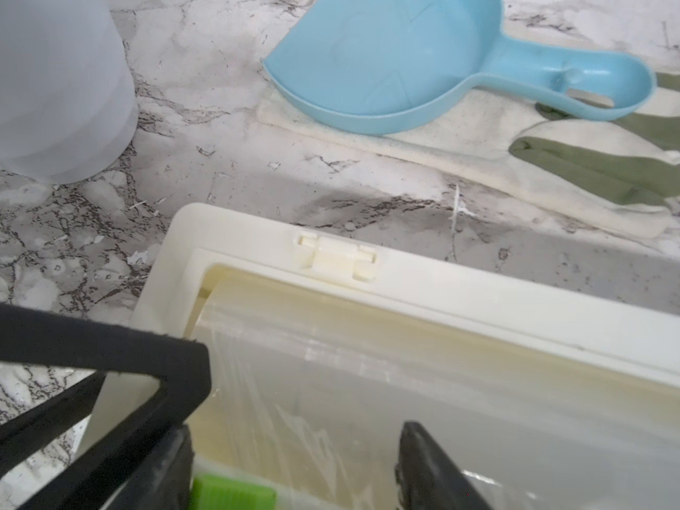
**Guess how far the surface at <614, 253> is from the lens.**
Its depth is about 21.4 cm.

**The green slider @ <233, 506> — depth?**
The green slider @ <233, 506> sits about 8.2 cm away.

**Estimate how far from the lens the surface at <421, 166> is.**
The surface at <421, 166> sits about 22.6 cm away.

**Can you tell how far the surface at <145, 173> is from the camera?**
Depth: 21.3 cm.

